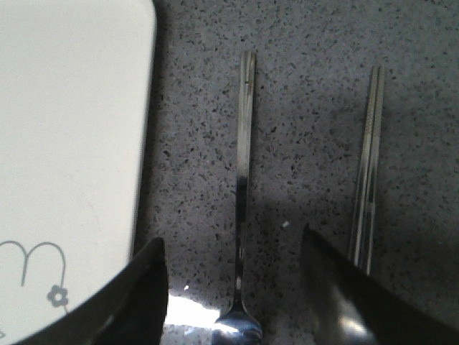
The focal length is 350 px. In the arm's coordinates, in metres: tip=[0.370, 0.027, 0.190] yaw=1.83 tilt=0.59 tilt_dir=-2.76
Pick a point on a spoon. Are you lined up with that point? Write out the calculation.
Spoon: at (234, 327)
Where the gripper would land: (247, 254)
Gap right in the picture ~ -0.007 m
Gap up in the picture ~ -0.033 m
Picture right, in the arm's axes = (cos(yaw), sin(yaw)) = (cos(1.83), sin(1.83)) = (-0.256, 0.967)
Picture up, in the arm's axes = (-sin(yaw), cos(yaw)) = (-0.967, -0.256)
Move = gap right * picture right + gap up * picture up = -0.007 * (-0.256, 0.967) + (-0.033) * (-0.967, -0.256) = (0.034, 0.002) m
Goal = tip + move = (0.370, 0.027) + (0.034, 0.002) = (0.404, 0.029) m
Length of the move = sqrt(0.034**2 + 0.002**2) = 0.034 m
Lined up (within 0.02 m)? 0.034 >= 0.02, so no
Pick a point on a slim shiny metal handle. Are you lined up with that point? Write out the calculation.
Slim shiny metal handle: at (247, 59)
Where the gripper would land: (247, 254)
Gap right in the picture ~ 0.004 m
Gap up in the picture ~ 0.110 m
Picture right, in the arm's axes = (cos(yaw), sin(yaw)) = (cos(1.83), sin(1.83)) = (-0.256, 0.967)
Picture up, in the arm's axes = (-sin(yaw), cos(yaw)) = (-0.967, -0.256)
Move = gap right * picture right + gap up * picture up = 0.004 * (-0.256, 0.967) + 0.110 * (-0.967, -0.256) = (-0.107, -0.024) m
Goal = tip + move = (0.370, 0.027) + (-0.107, -0.024) = (0.263, 0.003) m
Length of the move = sqrt((-0.107)**2 + (-0.024)**2) = 0.110 m
Lined up (within 0.02 m)? 0.110 >= 0.02, so no
